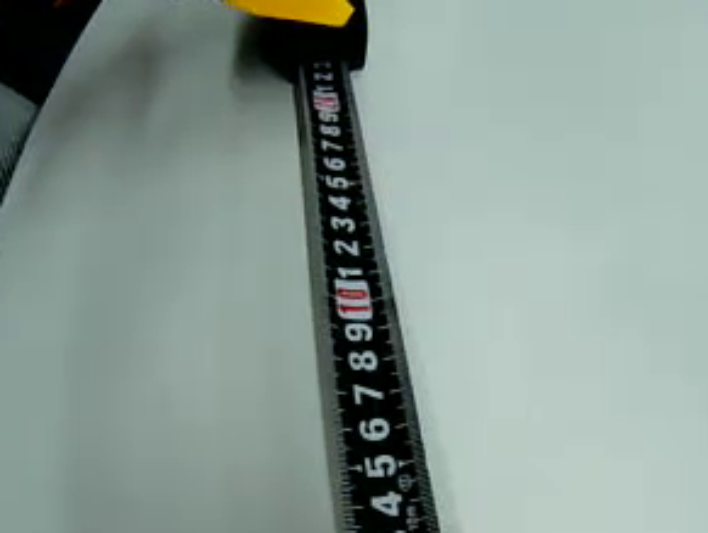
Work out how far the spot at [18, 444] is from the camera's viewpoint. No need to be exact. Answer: 15 cm
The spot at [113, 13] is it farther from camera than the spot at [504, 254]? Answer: yes
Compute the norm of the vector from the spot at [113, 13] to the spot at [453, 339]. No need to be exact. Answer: 34 cm
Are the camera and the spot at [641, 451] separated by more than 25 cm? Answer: no
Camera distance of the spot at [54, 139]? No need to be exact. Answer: 24 cm
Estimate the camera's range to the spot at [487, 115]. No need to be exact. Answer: 19 cm
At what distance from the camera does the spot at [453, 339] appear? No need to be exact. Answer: 15 cm
